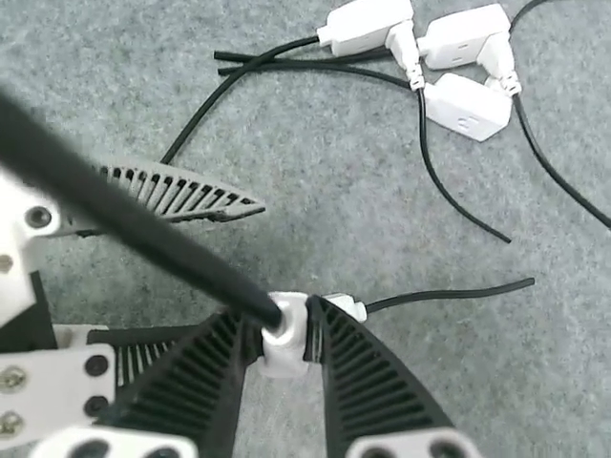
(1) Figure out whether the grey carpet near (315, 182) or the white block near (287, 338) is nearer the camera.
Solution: the white block
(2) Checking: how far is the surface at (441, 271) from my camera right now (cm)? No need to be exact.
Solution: approximately 28 cm
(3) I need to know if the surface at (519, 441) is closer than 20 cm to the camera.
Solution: no
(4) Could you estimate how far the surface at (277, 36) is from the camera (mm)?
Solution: approximately 265 mm
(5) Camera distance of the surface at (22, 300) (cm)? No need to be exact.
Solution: approximately 10 cm
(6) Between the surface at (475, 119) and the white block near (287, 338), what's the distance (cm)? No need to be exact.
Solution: approximately 21 cm
